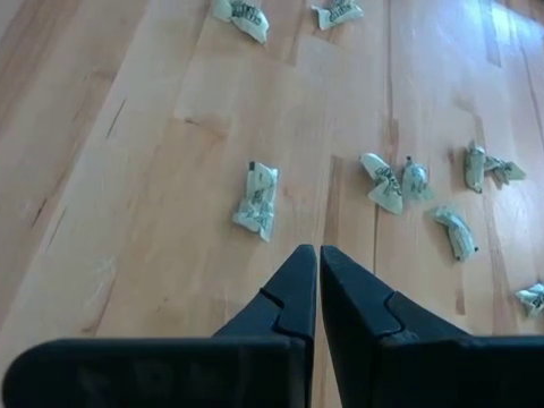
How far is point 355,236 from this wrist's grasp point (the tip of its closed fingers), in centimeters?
18.5

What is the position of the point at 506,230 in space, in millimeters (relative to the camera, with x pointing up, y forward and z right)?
(-25, 340, 224)

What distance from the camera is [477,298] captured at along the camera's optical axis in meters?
0.30

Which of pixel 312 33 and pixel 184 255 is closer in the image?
pixel 184 255

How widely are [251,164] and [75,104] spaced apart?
0.13 metres

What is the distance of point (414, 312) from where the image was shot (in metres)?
0.07

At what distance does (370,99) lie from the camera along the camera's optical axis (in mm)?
349

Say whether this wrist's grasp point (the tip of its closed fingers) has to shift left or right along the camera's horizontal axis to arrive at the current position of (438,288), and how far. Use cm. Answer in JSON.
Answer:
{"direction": "right", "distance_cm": 11.9}

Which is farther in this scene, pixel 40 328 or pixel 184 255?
pixel 184 255

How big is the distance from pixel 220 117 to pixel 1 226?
0.16 meters

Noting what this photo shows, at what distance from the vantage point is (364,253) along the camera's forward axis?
284mm

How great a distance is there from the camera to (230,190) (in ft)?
0.88

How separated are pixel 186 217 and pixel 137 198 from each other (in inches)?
1.31

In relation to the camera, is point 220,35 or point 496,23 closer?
point 220,35

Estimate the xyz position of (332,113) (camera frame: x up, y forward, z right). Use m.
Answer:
(0.080, 0.328, 0.054)

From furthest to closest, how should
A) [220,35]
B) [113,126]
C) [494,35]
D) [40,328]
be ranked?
[494,35] → [220,35] → [113,126] → [40,328]

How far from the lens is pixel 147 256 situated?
0.770ft

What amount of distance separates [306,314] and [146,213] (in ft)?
0.65

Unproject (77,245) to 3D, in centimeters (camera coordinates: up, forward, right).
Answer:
(-2.5, 22.5, -11.6)

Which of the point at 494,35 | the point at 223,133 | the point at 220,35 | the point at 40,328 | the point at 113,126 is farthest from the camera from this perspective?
the point at 494,35

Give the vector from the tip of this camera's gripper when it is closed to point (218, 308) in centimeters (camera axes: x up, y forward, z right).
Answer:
(-4.8, 12.7, -5.0)

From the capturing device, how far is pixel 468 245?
0.998 ft

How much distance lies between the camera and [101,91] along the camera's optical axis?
0.27 metres

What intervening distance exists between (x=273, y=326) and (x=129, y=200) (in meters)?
0.21

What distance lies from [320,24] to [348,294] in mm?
353

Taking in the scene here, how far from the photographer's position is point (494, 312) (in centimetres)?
30.1

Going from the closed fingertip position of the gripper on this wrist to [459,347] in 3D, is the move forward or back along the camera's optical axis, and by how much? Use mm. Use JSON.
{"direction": "back", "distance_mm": 70}
